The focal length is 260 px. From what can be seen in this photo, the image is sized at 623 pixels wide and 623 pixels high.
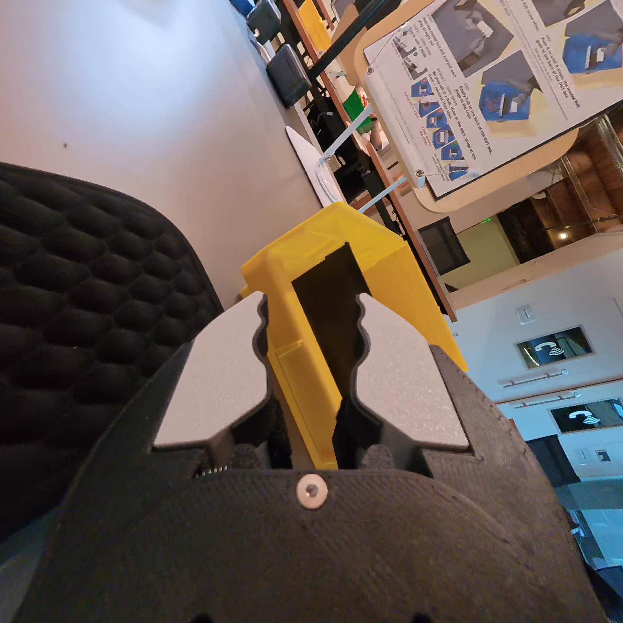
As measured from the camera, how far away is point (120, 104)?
0.184 metres

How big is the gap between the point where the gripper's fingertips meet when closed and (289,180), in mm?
315

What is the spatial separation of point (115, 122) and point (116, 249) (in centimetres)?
11.7

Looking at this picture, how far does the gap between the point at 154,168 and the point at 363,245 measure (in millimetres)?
189

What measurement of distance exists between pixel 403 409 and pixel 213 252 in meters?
0.180

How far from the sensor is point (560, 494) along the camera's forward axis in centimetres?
390.2

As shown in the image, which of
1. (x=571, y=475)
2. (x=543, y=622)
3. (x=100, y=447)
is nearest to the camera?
(x=543, y=622)

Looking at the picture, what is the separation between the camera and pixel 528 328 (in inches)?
154.71

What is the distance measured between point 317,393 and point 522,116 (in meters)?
0.521

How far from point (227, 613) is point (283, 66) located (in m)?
0.709

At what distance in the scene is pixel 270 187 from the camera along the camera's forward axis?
1.086 ft

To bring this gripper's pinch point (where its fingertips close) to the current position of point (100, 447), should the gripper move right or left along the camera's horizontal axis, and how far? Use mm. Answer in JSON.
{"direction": "left", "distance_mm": 49}

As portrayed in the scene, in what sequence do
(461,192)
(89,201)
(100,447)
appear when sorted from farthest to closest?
(461,192), (89,201), (100,447)

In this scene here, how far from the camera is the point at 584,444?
3.880 m

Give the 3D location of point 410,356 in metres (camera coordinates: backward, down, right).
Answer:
(-0.087, 0.015, 0.033)

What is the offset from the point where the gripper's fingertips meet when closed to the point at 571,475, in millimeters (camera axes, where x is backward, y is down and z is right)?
(-2056, 1389, 2193)

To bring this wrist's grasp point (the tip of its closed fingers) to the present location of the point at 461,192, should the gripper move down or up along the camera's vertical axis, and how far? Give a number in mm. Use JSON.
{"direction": "up", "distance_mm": 184}

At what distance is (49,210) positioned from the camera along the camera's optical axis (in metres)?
0.105

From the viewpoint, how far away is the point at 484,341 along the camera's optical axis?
4.212 m

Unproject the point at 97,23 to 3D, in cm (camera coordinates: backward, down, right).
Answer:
(-19.7, -21.6, -16.1)

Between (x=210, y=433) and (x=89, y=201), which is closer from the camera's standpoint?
(x=210, y=433)

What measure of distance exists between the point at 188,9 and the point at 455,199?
45.6 cm

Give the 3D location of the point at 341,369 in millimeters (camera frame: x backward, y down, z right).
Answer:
(-218, 48, 25)

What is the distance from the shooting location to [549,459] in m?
2.231

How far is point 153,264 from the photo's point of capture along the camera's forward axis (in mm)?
134

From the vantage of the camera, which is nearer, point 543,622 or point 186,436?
point 543,622
